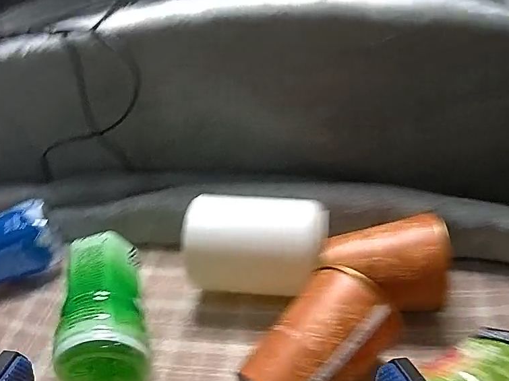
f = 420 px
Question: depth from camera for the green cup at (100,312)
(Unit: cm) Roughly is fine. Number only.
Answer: 25

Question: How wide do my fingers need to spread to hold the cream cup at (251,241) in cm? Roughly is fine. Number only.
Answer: 10

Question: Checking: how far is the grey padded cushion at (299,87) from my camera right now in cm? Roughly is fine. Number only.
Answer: 30

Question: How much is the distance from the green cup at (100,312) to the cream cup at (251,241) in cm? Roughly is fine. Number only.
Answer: 11

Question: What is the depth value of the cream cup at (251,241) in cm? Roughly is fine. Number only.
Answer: 28

